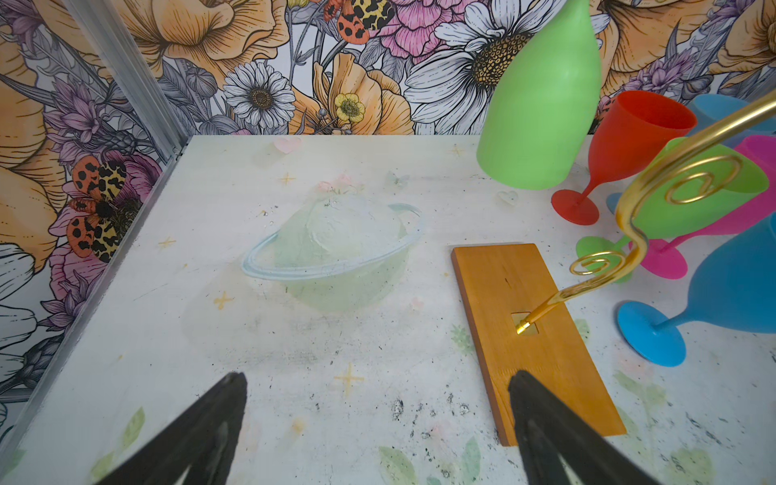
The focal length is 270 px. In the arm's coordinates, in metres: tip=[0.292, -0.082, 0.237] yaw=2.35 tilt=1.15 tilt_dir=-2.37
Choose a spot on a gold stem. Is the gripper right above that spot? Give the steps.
Gold stem: pixel (667, 167)
Where the gripper would land: (368, 443)
Gap right in the picture: about 0.157 m
Gap up in the picture: about 0.098 m
Picture right, in the arm's axes = (cos(yaw), sin(yaw)) = (cos(2.35), sin(2.35)) = (-0.703, 0.711)
Picture up, in the arm's axes = (-sin(yaw), cos(yaw)) = (-0.711, -0.703)
Move = gap right * picture right + gap up * picture up = 0.157 * (-0.703, 0.711) + 0.098 * (-0.711, -0.703) = (-0.180, 0.043) m
Target = tip + move = (0.292, -0.082) + (-0.180, 0.043) = (0.112, -0.039) m
Length of the move = sqrt((-0.180)^2 + 0.043^2) = 0.185 m
Lined up (within 0.02 m)? 0.185 >= 0.02, so no
